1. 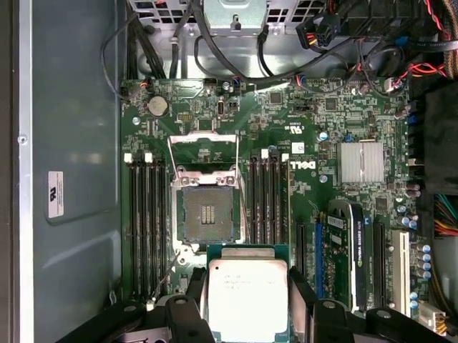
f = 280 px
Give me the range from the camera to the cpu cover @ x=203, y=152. 29.5cm
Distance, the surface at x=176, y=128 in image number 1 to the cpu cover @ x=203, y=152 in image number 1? 3.7cm
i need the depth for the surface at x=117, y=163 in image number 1 28.7cm
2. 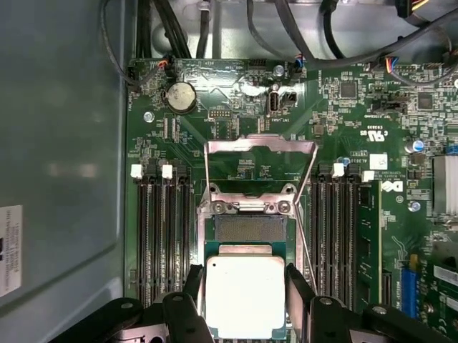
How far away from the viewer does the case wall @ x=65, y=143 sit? 13.0cm
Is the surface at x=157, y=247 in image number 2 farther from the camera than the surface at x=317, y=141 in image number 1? no
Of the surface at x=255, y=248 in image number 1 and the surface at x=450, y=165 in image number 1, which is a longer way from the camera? the surface at x=450, y=165 in image number 1
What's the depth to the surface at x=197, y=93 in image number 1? 29.7cm
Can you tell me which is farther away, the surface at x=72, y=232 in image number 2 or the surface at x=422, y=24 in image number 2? the surface at x=422, y=24 in image number 2
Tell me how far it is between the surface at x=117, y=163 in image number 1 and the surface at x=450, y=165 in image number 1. 30.8cm
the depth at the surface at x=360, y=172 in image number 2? 20.4cm
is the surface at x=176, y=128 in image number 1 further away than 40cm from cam no
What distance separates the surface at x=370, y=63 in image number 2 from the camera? 20.8cm
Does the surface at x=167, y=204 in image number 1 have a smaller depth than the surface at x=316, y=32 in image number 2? no
